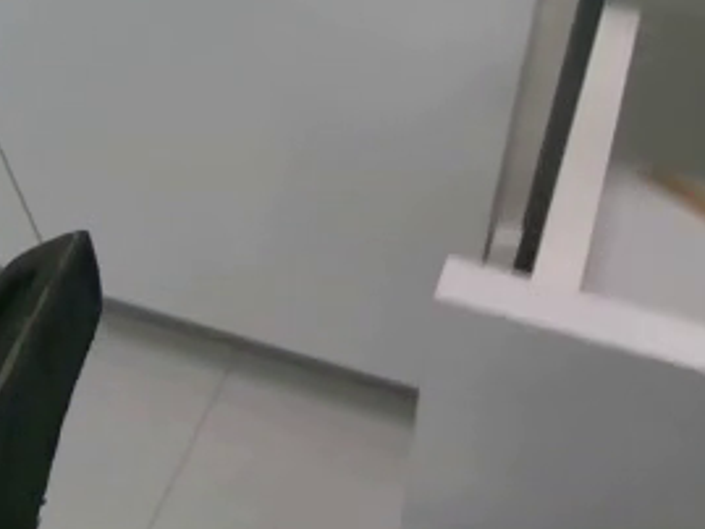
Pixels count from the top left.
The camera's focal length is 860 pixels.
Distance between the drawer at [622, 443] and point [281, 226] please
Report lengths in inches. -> Approximately 13.7 inches.
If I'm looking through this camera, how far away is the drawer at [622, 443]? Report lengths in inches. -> Estimated at 12.0 inches.
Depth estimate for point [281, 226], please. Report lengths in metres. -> That's 0.607 metres.
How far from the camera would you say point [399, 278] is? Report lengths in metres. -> Roughly 0.608 metres from the viewpoint.
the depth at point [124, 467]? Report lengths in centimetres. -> It's 76.2 centimetres away.
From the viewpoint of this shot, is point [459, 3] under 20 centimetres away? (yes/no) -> No.
